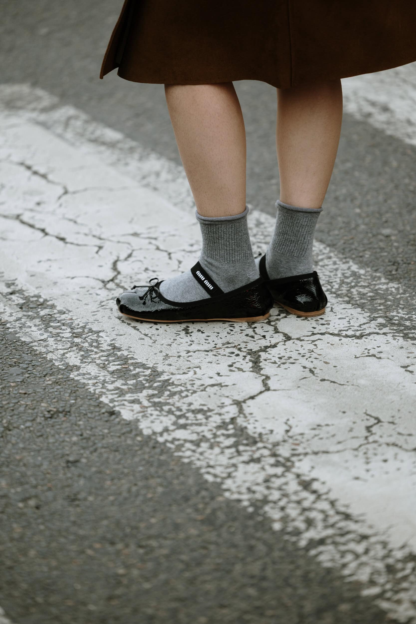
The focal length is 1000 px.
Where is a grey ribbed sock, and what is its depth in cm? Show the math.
Pixel: (217, 259)
Edge pixels: (179, 301), (247, 208)
Size in pixels = sqrt((247 - 179)^2 + (301 - 208)^2) = 115 px
Physical size: about 17.8 cm
Depth = focal length * physical size / size in pixels = 1000 * 17.8 / 115 = 154.8 cm
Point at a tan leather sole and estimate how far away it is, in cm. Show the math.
Pixel: (188, 319)
Edge pixels: (121, 313), (268, 317)
Size in pixels = sqrt((268 - 121)^2 + (317 - 313)^2) = 147 px
Physical size: about 23.2 cm
Depth = focal length * physical size / size in pixels = 1000 * 23.2 / 147 = 157.8 cm
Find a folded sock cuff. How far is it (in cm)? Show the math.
Pixel: (222, 218)
Edge pixels: (197, 218), (247, 213)
Size in pixels = sqrt((247 - 197)^2 + (218 - 213)^2) = 50 px
Physical size: about 7.7 cm
Depth = focal length * physical size / size in pixels = 1000 * 7.7 / 50 = 154.0 cm
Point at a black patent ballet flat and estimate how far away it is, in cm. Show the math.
Pixel: (202, 308)
Edge pixels: (117, 303), (272, 301)
Size in pixels = sqrt((272 - 117)^2 + (303 - 301)^2) = 155 px
Physical size: about 24.3 cm
Depth = focal length * physical size / size in pixels = 1000 * 24.3 / 155 = 156.8 cm
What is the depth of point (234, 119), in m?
1.475
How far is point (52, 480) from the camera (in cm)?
126.8
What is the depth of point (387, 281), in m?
1.687
